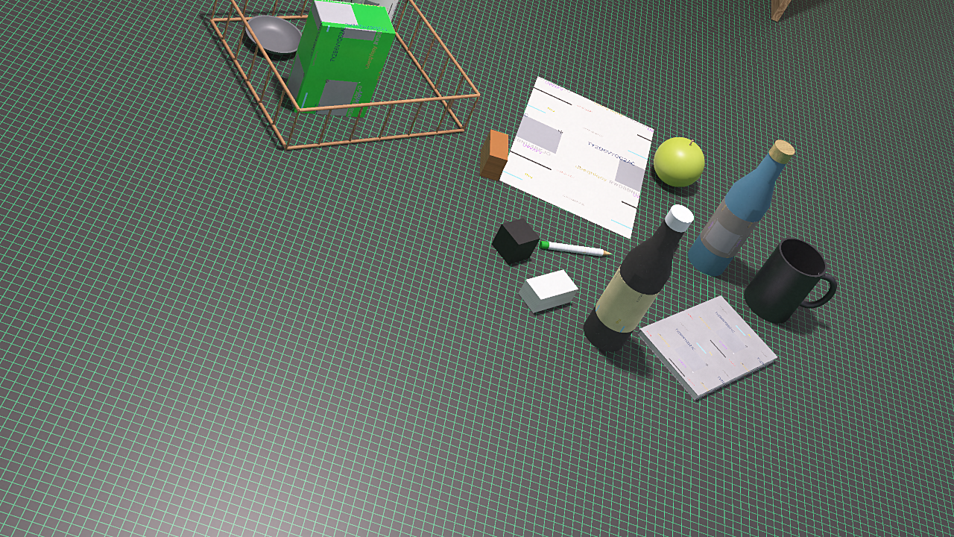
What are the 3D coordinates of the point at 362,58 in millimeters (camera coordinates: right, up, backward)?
(-157, 288, -1697)

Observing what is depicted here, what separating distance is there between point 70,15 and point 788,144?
100.5cm

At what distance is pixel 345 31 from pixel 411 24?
0.351 m

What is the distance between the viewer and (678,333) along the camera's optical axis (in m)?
1.686

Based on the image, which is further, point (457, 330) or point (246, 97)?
point (246, 97)

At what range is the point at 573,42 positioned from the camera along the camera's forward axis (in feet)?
6.977

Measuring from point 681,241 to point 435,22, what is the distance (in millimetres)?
546

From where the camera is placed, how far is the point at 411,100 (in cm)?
172.6

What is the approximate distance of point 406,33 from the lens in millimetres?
1966

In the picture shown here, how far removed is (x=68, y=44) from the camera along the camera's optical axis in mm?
1666

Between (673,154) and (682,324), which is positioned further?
(673,154)

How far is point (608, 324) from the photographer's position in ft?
5.236

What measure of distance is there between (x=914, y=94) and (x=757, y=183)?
90.7 cm

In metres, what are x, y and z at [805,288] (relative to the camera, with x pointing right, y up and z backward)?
(0.463, -0.028, -1.743)

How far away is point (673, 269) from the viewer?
1.795 metres

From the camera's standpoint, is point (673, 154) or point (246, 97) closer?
point (246, 97)

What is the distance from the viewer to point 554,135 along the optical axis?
191.9 centimetres

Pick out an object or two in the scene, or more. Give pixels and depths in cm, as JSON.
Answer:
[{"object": "book", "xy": [706, 347], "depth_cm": 168.7}, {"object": "block", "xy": [494, 155], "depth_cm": 175.9}]
